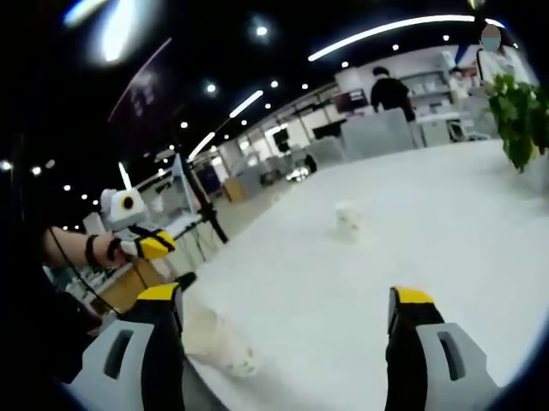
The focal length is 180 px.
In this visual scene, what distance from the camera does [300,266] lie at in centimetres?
38.8

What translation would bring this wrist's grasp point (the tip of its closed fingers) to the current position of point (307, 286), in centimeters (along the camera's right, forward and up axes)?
(3.5, 19.4, -9.2)

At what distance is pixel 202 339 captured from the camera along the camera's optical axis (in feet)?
0.551

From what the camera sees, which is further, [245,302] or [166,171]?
[166,171]

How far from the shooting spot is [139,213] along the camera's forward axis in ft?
0.849

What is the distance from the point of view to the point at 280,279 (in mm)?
373

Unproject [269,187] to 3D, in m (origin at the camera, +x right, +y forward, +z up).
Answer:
(-0.400, 5.425, 0.646)

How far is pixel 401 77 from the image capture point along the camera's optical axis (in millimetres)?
2829

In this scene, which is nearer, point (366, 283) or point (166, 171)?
point (366, 283)

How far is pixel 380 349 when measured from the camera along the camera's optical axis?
14.9 centimetres

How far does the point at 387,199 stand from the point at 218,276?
0.550 metres

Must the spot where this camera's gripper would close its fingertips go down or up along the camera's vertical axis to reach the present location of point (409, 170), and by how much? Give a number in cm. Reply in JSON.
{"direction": "up", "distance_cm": 20.7}

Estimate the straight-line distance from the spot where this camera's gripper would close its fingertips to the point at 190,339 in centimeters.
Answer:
16.8

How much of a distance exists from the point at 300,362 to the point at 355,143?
3.741ft

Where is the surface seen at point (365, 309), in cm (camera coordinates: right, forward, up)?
(12.1, 21.9, -14.9)

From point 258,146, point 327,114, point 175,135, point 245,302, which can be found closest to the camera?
point 245,302

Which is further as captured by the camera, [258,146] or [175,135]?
[258,146]

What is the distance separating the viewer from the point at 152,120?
52.2 centimetres

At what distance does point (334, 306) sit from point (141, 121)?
0.894 meters

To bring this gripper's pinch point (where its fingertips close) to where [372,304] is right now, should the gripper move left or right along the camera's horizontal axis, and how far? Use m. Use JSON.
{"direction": "right", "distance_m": 0.122}

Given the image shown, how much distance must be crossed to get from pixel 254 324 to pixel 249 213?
3636 mm

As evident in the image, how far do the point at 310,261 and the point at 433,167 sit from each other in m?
0.603

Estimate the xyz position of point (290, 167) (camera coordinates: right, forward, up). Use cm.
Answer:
(20.9, 524.8, 121.0)

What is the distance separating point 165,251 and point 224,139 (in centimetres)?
574.5

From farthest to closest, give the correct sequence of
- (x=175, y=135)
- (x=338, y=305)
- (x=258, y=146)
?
(x=258, y=146) → (x=175, y=135) → (x=338, y=305)

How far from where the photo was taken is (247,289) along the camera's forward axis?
14.96 inches

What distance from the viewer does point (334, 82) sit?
4.198 metres
